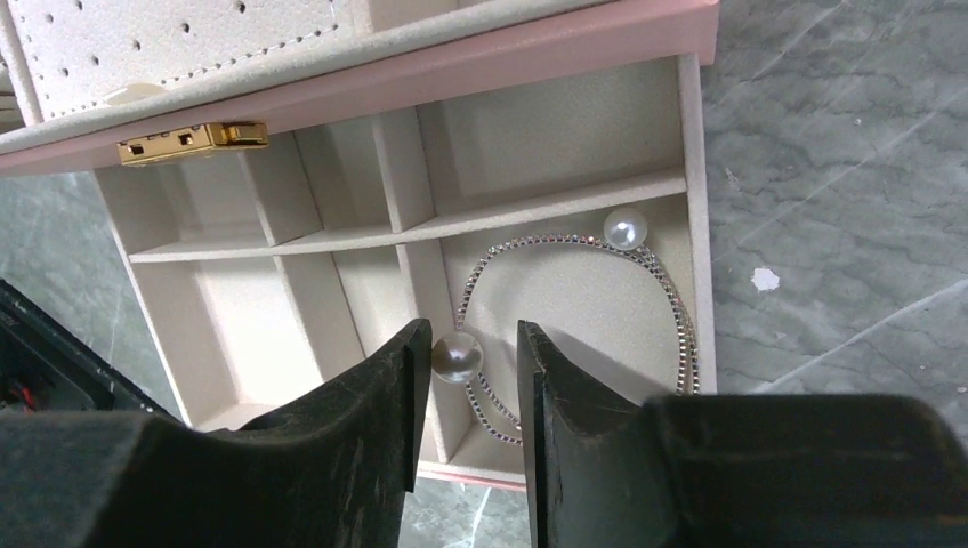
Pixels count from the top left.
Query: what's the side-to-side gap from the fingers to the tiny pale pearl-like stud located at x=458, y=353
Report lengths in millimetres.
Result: left 5 millimetres
